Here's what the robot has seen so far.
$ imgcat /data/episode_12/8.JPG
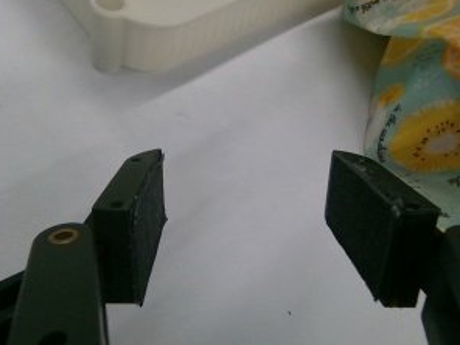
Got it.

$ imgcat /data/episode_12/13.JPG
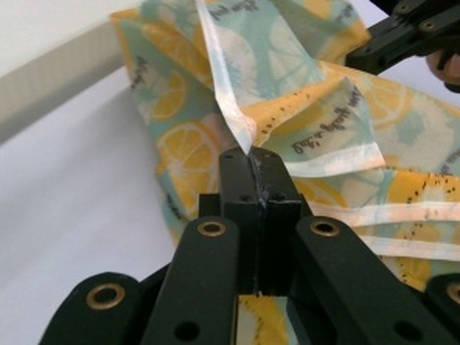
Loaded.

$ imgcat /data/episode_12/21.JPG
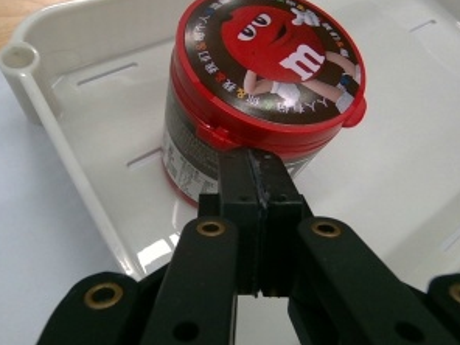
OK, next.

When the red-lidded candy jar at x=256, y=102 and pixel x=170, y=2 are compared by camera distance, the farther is pixel x=170, y=2.
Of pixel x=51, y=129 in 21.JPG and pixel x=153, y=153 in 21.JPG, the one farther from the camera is pixel x=153, y=153 in 21.JPG.
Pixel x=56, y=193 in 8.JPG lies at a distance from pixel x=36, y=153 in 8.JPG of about two centimetres.
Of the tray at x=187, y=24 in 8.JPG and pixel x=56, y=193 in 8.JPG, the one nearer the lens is pixel x=56, y=193 in 8.JPG.
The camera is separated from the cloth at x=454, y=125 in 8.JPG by seventeen centimetres.
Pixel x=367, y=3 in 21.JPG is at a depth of twenty-six centimetres.
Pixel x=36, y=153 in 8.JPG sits fourteen centimetres from the camera.
